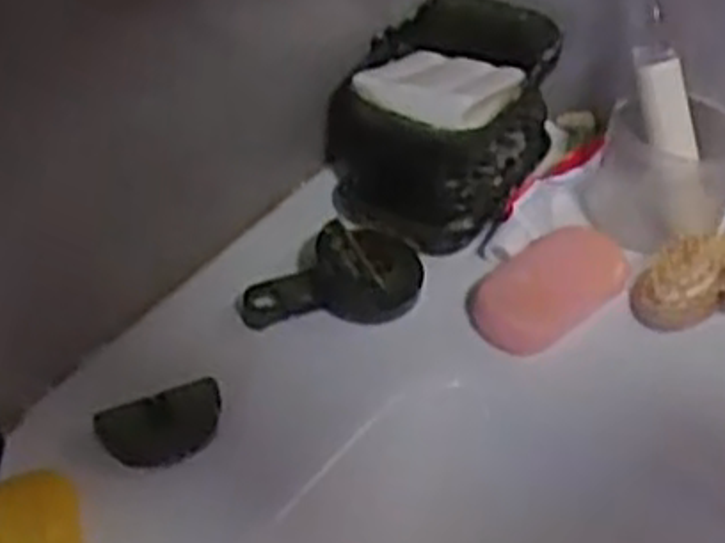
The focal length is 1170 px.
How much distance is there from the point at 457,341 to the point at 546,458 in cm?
7.7

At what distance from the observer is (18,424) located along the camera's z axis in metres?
0.520

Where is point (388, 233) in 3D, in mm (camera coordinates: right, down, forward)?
(13, -20, 619)

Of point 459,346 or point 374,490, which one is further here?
point 459,346

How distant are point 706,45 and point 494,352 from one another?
0.192 meters

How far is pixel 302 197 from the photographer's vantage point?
63.9 cm

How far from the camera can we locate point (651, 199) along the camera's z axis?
2.206ft

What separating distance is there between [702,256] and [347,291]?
185 millimetres

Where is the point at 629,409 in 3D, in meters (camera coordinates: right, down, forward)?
(0.128, 0.066, 0.567)

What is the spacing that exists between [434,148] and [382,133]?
0.028 metres

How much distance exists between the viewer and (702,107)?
630 millimetres

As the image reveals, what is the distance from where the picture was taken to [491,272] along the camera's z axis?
0.601 m

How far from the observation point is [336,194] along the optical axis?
64.5 centimetres

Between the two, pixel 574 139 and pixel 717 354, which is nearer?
pixel 717 354

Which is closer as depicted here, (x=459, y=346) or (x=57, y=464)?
(x=57, y=464)

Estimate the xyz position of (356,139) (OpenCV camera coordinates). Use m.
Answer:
(-0.003, -0.069, 0.611)

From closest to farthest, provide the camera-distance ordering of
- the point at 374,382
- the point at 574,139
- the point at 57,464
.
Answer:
1. the point at 57,464
2. the point at 374,382
3. the point at 574,139

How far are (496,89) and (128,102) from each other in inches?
7.75

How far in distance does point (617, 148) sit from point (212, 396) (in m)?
0.269

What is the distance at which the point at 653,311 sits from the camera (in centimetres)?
60.0

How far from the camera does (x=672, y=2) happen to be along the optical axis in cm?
59.6

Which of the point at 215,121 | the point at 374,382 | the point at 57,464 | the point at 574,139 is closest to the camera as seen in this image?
the point at 57,464

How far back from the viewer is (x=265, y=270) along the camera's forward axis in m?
0.585
